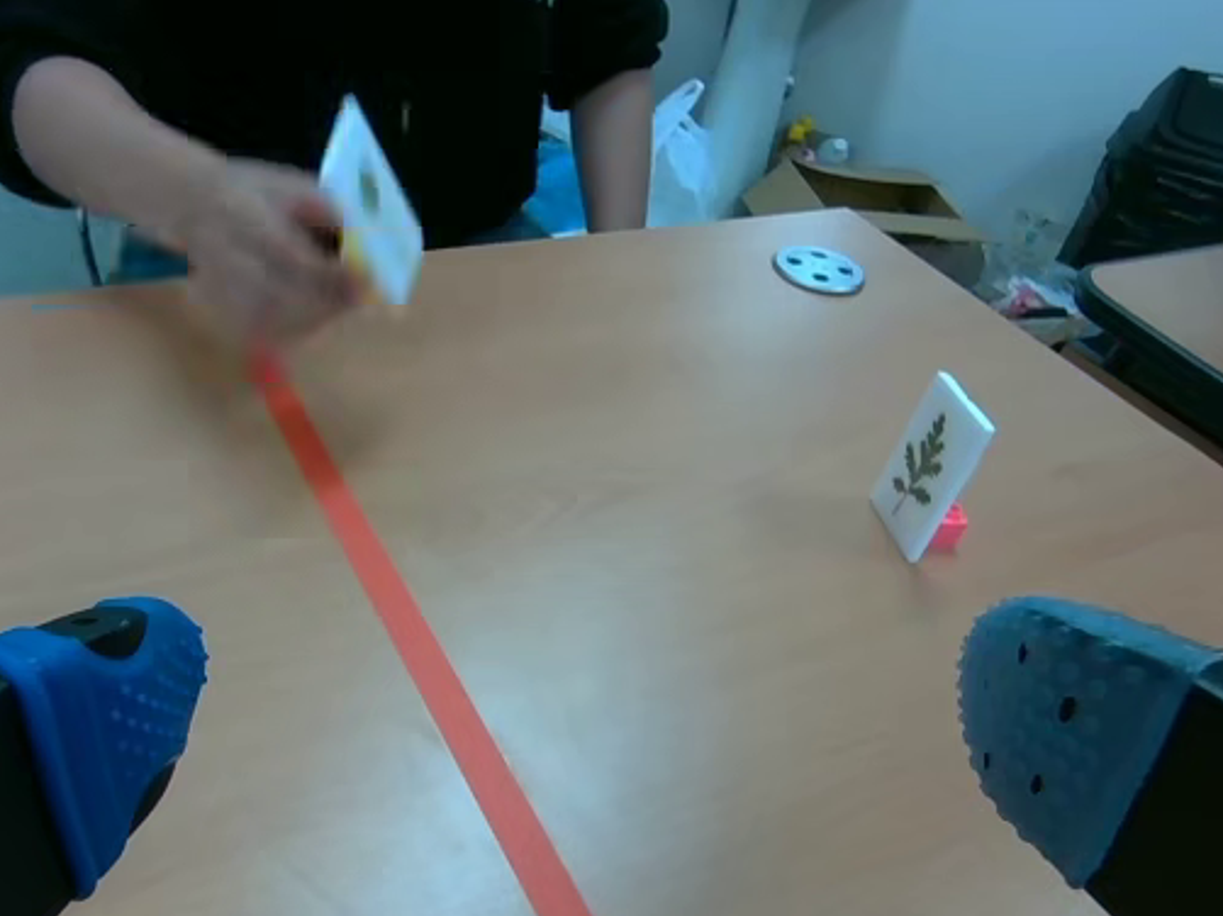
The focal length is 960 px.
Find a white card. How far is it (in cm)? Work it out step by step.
Position in the image: (946, 437)
Endpoints: (894, 535), (968, 398)
Apparent span = sqrt((968 - 894)**2 + (535 - 398)**2) = 156 px
Actual span ~ 8.7 cm
Distance = focal length * actual span / apparent span = 960 * 8.7 / 156 = 53.5 cm
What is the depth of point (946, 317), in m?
0.72
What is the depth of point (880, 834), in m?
0.40
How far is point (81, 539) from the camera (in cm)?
45.6
